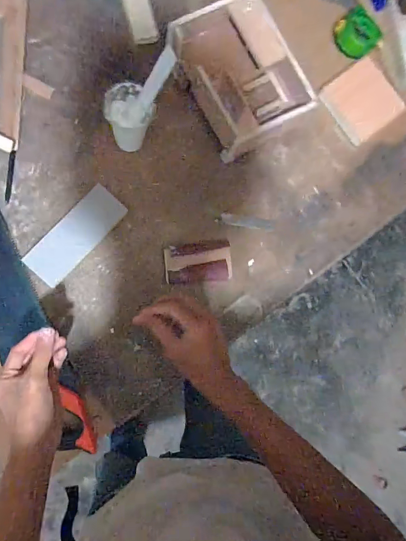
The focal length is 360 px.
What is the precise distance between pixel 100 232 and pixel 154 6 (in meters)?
0.394

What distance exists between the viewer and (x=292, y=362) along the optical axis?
1.505 m

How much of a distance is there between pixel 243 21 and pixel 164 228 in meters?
0.324

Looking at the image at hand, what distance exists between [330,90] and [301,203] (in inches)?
8.24

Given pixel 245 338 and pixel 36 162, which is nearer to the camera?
pixel 36 162

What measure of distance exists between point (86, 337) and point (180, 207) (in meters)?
0.260

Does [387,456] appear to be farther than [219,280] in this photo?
Yes

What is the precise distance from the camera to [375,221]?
679 millimetres

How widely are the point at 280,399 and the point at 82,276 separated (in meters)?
1.163

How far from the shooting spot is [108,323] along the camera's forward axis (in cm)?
55.9

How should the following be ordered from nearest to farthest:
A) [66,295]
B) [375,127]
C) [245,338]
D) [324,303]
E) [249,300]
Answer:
[66,295], [249,300], [375,127], [245,338], [324,303]

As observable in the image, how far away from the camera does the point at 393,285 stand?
5.364 feet

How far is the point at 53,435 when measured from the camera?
0.388 metres

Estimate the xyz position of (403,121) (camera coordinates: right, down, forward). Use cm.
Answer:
(34.8, -25.9, 67.9)

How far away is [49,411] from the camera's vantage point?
38.8cm

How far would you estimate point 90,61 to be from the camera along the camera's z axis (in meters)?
0.600

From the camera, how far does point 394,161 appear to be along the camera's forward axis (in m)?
0.682

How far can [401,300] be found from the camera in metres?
1.630

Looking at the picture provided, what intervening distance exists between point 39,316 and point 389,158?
2.151 ft

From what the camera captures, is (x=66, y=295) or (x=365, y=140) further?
(x=365, y=140)

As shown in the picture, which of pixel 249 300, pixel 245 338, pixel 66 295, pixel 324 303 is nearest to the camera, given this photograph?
pixel 66 295

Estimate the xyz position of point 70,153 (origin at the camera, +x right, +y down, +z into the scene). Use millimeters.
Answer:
(-214, -186, 574)

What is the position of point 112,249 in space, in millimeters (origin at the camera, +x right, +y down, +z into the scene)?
(-146, -32, 570)
